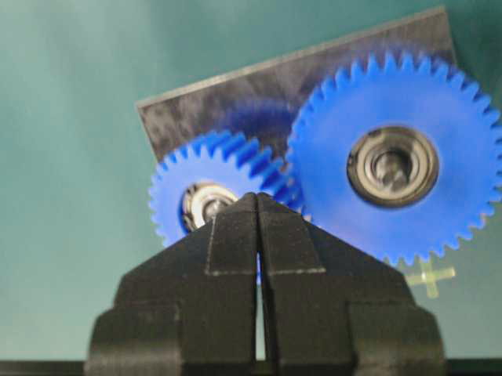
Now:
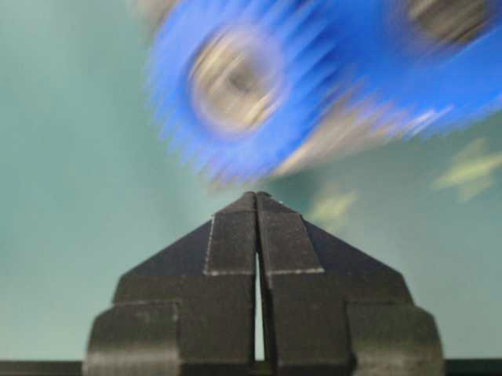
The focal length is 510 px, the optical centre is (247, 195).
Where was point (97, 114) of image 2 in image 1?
[101, 193]
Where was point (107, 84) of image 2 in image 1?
[112, 169]
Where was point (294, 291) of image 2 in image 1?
on the gripper
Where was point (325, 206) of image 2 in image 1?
hidden
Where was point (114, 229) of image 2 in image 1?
[108, 293]
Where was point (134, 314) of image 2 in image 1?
on the gripper
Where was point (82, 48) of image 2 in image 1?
[93, 136]
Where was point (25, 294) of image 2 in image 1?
[19, 341]
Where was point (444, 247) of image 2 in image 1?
hidden
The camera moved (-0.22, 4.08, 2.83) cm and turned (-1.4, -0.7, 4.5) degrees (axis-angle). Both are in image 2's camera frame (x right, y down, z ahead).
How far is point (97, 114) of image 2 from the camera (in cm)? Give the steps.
Match in image 1: (101, 193)
Lens distortion: small
With the camera's turn undone = (101, 193) rotated by (1.4, 0.7, -4.5) degrees = (107, 192)
Shift in y = 192 - 114 = 78 px
Pixels from centre = 192 - 195 = -3 px
Depth = (focal length * move down - pixels from centre * move ahead) / shift = (510 * 4.08 - (-3) * 2.83) / 78 = (2080.8 - (-8.49)) / 78 = 2089.29 / 78 = 26.8 cm
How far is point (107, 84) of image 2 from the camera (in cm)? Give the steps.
Match in image 1: (112, 169)
Lens distortion: small
With the camera's turn undone = (112, 169) rotated by (1.4, 0.7, -4.5) degrees = (116, 167)
Shift in y = 167 - 84 = 83 px
Pixels from centre = 167 - 195 = -28 px
Depth = (focal length * move down - pixels from centre * move ahead) / shift = (510 * 4.08 - (-28) * 2.83) / 83 = (2080.8 - (-79.24)) / 83 = 2160.04 / 83 = 26.0 cm
